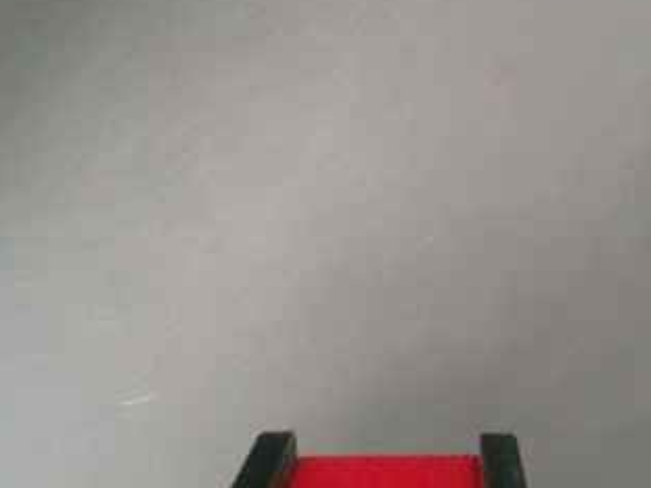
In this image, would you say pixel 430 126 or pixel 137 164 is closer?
pixel 430 126

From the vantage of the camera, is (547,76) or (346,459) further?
(547,76)

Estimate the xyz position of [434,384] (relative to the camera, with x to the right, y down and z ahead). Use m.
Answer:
(0.041, 0.052, 0.299)

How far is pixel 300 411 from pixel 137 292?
3.06 inches

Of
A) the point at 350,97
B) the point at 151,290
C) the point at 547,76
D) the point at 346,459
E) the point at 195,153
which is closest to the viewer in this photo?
the point at 346,459

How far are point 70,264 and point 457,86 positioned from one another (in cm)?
16.6

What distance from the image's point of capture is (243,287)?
12.16 inches

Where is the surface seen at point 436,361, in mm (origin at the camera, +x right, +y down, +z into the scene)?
(41, 43, 296)

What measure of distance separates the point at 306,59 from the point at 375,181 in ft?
0.156

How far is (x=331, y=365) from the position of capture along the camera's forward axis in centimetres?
30.9

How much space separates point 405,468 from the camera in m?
0.150

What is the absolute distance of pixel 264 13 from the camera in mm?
274

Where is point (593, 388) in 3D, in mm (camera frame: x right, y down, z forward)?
(95, 52, 282)

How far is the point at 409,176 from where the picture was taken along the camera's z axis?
27.7 centimetres

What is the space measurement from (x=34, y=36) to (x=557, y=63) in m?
0.186

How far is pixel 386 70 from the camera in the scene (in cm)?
26.8

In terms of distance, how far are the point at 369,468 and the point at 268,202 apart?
0.515ft

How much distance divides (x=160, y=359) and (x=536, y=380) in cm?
14.6

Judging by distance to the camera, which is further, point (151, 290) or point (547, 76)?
point (151, 290)

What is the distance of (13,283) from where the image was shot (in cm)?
33.8

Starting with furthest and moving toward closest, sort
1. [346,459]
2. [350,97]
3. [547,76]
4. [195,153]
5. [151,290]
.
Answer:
[151,290] > [195,153] > [350,97] > [547,76] > [346,459]

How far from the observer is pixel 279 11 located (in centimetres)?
27.2

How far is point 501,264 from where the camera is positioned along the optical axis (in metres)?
0.278
